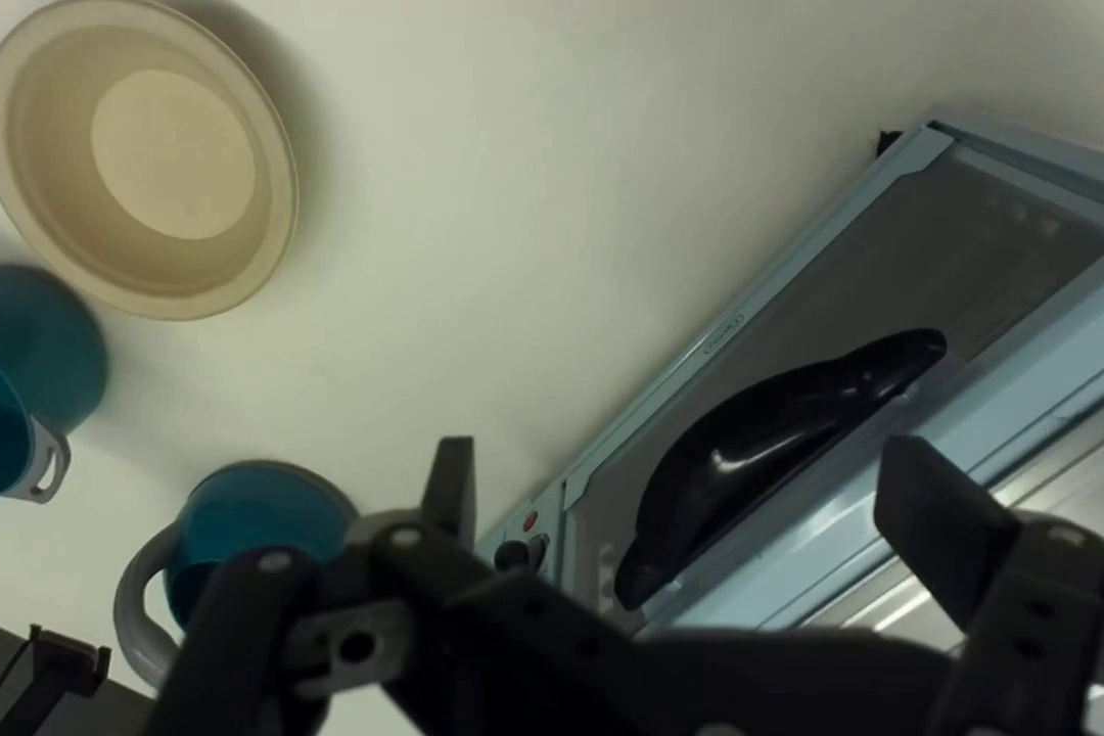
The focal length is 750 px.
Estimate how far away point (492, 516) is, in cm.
49.5
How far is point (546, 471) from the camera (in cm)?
47.5
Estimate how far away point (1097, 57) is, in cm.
34.5
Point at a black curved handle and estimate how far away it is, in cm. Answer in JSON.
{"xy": [768, 444], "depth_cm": 23.6}
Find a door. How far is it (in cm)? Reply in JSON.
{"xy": [983, 235], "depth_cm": 24.8}
